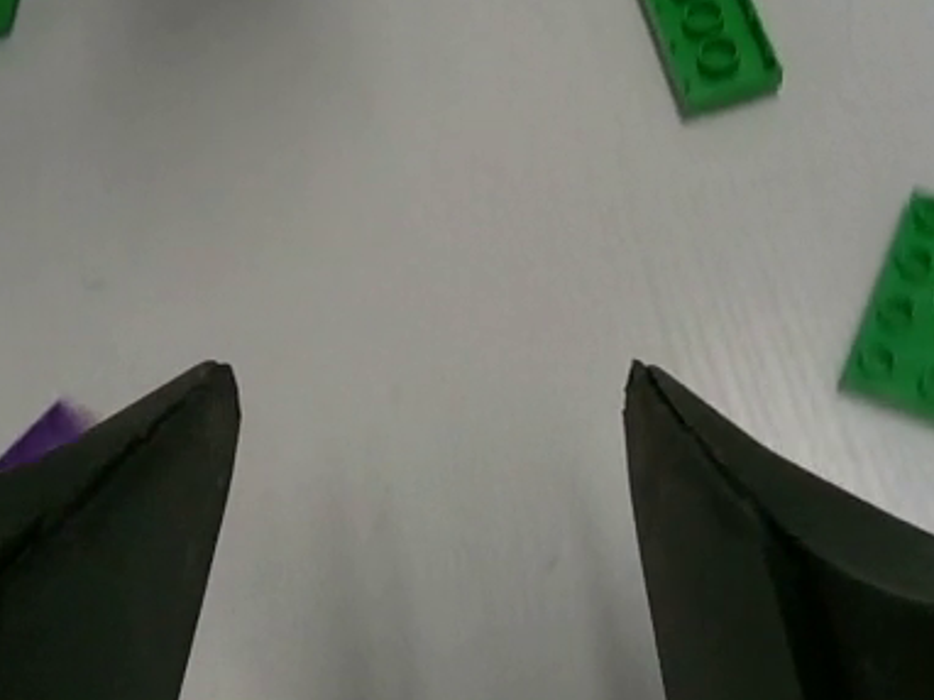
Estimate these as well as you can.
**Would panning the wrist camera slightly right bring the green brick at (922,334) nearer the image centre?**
Yes

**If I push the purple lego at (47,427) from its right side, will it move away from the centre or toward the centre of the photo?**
Away from the centre

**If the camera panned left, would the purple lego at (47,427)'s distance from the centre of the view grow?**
No

